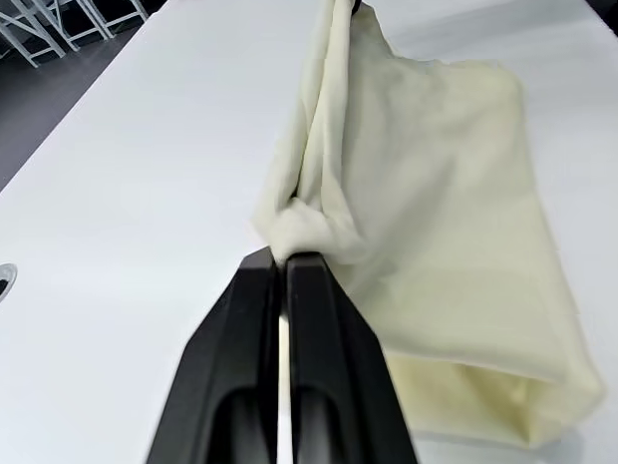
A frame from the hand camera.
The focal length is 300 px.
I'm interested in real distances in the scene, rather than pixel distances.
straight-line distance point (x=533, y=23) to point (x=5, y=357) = 60.7cm
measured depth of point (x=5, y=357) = 26.2cm
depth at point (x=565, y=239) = 17.5cm
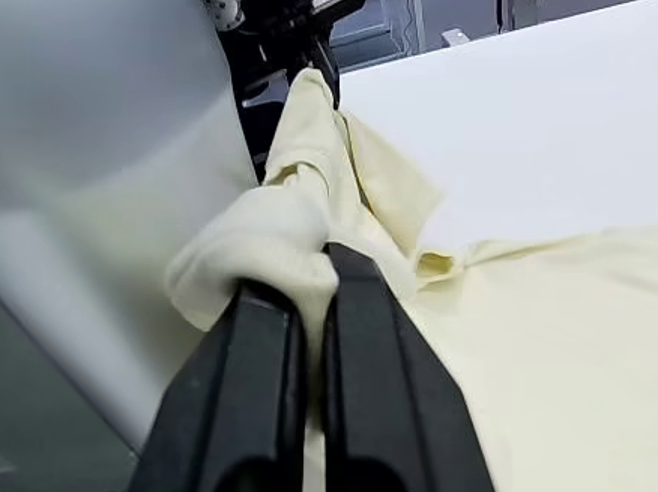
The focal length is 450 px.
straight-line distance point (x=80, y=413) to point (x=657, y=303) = 31.9cm
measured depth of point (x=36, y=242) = 10.8cm
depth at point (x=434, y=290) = 34.5cm
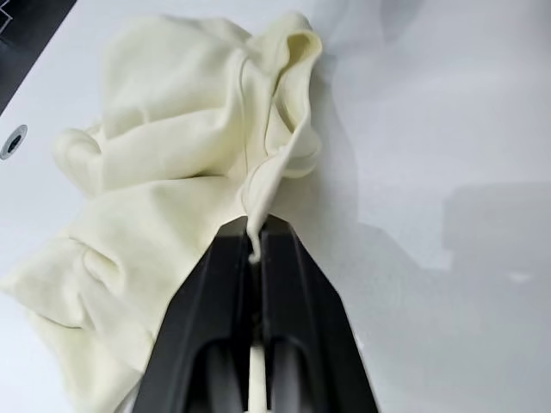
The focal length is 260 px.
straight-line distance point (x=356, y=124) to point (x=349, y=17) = 9.9cm
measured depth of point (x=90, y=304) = 12.9cm
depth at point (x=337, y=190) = 14.3cm
